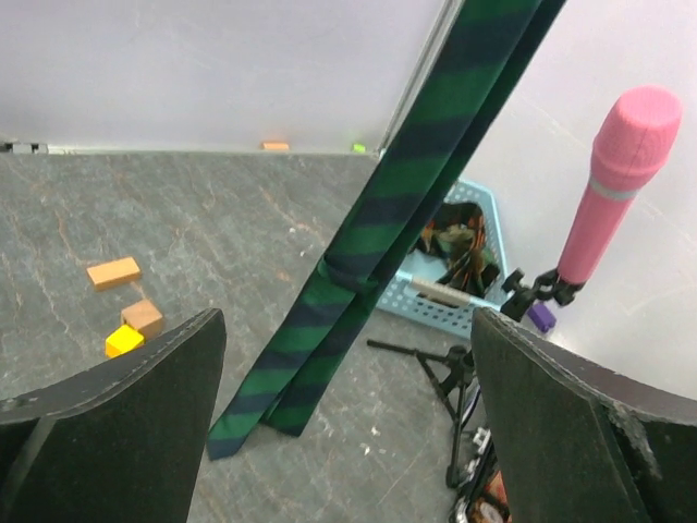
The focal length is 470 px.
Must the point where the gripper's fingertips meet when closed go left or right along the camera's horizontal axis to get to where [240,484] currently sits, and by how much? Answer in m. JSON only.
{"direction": "left", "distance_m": 0.099}

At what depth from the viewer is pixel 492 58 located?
8.52 inches

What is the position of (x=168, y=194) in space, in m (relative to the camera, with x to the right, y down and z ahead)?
(-0.252, -0.094, 0.660)

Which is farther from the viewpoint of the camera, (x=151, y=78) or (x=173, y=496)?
(x=151, y=78)

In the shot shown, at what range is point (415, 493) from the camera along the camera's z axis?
0.477 m

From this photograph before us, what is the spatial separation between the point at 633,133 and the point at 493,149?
1.803ft

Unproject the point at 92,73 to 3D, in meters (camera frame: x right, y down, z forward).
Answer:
(-0.365, -0.267, 0.668)

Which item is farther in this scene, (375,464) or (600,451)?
(375,464)

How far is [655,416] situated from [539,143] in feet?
2.458

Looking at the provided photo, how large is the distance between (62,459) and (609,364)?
2.473ft

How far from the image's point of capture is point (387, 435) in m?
0.512

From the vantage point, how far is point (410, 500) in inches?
18.48

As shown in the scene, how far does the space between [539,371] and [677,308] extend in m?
0.634

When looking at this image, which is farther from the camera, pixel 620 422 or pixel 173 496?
pixel 173 496

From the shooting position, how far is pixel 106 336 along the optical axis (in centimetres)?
48.4

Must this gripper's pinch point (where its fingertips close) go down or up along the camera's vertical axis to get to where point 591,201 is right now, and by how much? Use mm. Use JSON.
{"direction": "up", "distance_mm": 62}

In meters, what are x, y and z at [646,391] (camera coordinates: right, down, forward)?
(0.053, 0.023, 0.082)

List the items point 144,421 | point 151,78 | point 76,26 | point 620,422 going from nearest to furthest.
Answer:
point 620,422 → point 144,421 → point 76,26 → point 151,78

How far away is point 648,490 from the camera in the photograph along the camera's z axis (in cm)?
6.0

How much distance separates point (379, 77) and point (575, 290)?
60.3cm

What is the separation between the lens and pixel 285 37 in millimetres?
752

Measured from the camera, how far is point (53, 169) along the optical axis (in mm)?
619

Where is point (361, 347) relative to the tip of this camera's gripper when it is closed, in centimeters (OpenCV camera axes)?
(1.6, 8.9, 43.7)

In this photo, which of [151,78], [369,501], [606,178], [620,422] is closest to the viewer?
[620,422]

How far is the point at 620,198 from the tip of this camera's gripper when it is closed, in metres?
0.268

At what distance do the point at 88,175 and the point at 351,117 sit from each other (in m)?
0.495

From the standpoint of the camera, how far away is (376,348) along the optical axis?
59.3 cm
